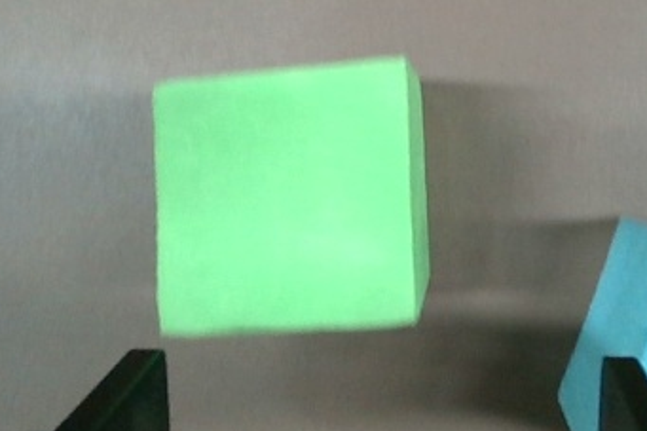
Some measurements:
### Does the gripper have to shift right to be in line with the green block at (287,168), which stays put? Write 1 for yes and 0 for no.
0

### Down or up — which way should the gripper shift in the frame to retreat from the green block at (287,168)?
Down

